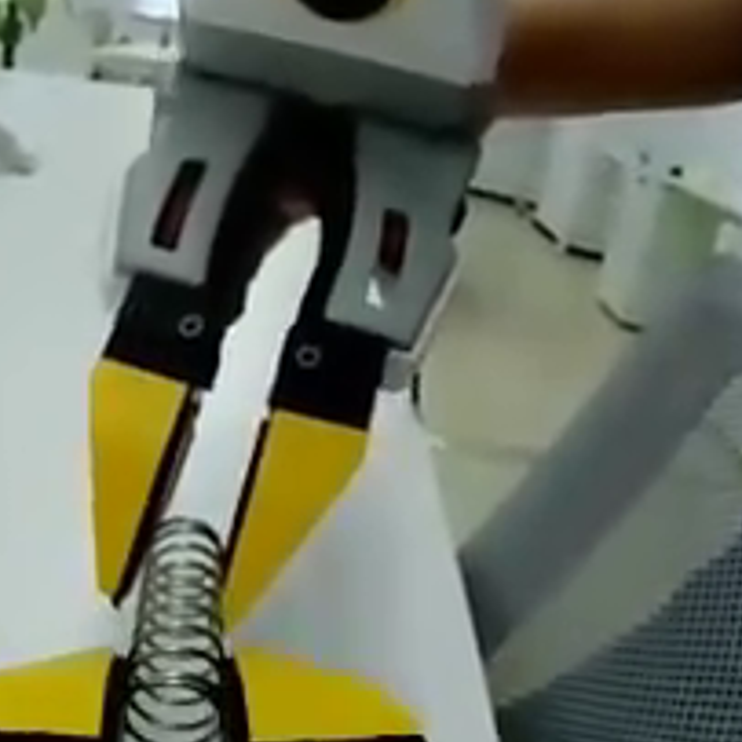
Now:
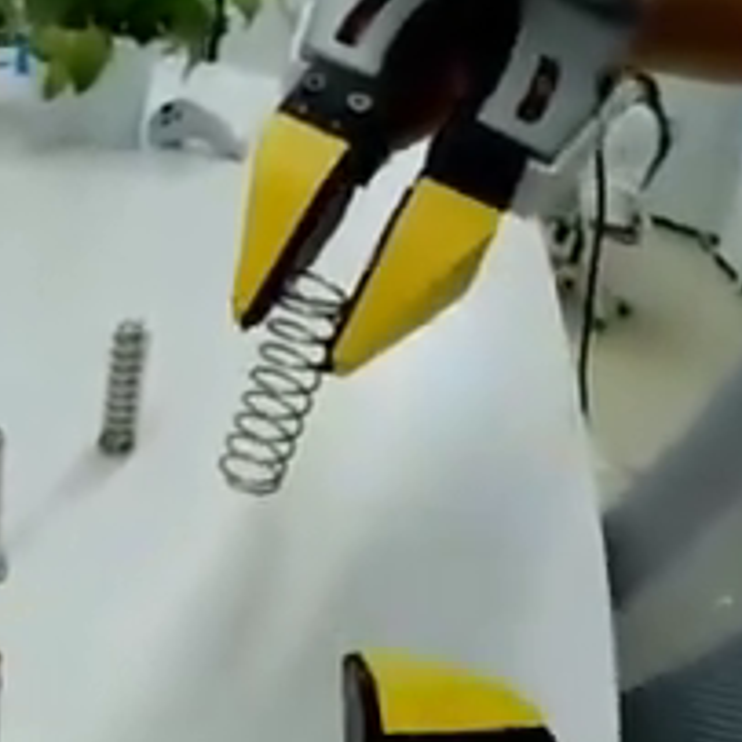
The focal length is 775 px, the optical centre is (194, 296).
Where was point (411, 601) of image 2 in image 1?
hidden
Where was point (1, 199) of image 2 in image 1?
out of view
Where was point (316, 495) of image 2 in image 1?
hidden
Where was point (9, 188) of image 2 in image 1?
out of view
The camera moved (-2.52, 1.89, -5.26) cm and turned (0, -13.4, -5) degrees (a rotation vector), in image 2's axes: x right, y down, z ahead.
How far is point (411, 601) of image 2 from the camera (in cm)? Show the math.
Same point in image 1: hidden, so can't triangulate
Depth ≈ 26.0 cm
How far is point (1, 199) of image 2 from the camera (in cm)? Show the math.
Same point in image 1: out of view, so can't triangulate
Depth ≈ 63.6 cm
